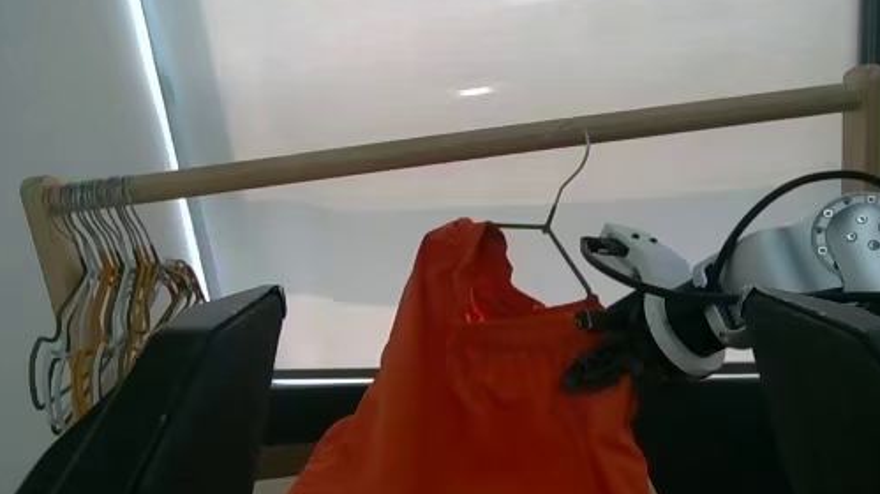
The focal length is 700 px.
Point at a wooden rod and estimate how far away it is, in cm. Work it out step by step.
Position in the image: (632, 124)
Edge pixels: (130, 189), (861, 95)
Size in the image = sqrt((861 - 130)^2 + (189 - 95)^2) = 737 px
Real size: about 68.7 cm
Distance from the camera = focal length * real size / size in the image = 700 * 68.7 / 737 = 65.3 cm
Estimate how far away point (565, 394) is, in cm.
52.9
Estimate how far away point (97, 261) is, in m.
0.72
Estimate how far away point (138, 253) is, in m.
0.72
